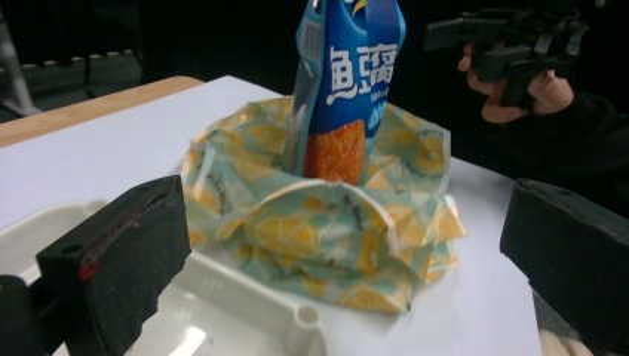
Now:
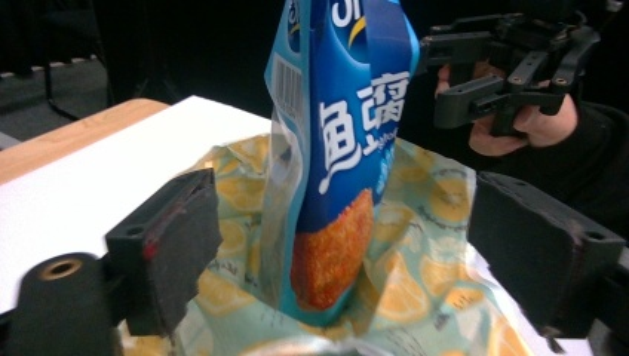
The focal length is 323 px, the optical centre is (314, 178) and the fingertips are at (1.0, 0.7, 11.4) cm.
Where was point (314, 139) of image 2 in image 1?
[325, 67]
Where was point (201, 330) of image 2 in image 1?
[242, 191]
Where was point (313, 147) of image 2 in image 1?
[325, 74]
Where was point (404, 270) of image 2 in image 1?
[382, 177]
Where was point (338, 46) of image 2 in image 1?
[345, 14]
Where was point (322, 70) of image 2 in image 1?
[333, 25]
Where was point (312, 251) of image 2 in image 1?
[319, 150]
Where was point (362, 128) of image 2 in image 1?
[359, 74]
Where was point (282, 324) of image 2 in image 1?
[297, 178]
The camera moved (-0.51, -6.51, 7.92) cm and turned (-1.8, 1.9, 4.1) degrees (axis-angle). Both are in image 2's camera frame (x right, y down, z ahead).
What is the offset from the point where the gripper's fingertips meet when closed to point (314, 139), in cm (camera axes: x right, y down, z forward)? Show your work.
Match in image 1: (325, 67)
Lens distortion: small
Without the rotation = (325, 67) rotated by (1.8, -1.9, -4.1) degrees = (306, 55)
Disparity in y = 55 - 139 = -84 px
Pixels from centre = 55 - 178 = -123 px
Depth = (focal length * move down - pixels from centre * move ahead) / disparity = (323 * (-6.51) - (-123) * 7.92) / (-84) = (-2102.73 - (-974.16)) / (-84) = -1128.57 / (-84) = 13.4 cm
Right of the camera = (x - centre x) * depth / focal length = (314 - 314) * 13.4 / 323 = 0.0 cm
Down from the camera = (y - centre y) * depth / focal length = (139 - 178) * 13.4 / 323 = -1.6 cm
Offset = (right, down, depth) - fingertips = (0.0, -1.6, 13.4) - (1.0, 0.7, 11.4) = (-1.0, -2.3, 2.0) cm
If I closed now, would that point be between the fingertips? no
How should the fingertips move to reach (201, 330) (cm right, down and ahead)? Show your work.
Match in image 1: (242, 191)
Lens distortion: small
Without the rotation = (242, 191) rotated by (1.8, -1.9, -4.1) degrees = (232, 186)
Disparity in y = 186 - 330 = -144 px
Pixels from centre = 186 - 178 = 8 px
Depth = (focal length * move down - pixels from centre * move ahead) / disparity = (323 * (-6.51) - 8 * 7.92) / (-144) = (-2102.73 - 63.36) / (-144) = -2166.09 / (-144) = 15.0 cm
Right of the camera = (x - centre x) * depth / focal length = (201 - 314) * 15.0 / 323 = -5.2 cm
Down from the camera = (y - centre y) * depth / focal length = (330 - 178) * 15.0 / 323 = 7.1 cm
Offset = (right, down, depth) - fingertips = (-5.2, 7.1, 15.0) - (1.0, 0.7, 11.4) = (-6.2, 6.4, 3.6) cm
If I closed now, would that point be between the fingertips? no
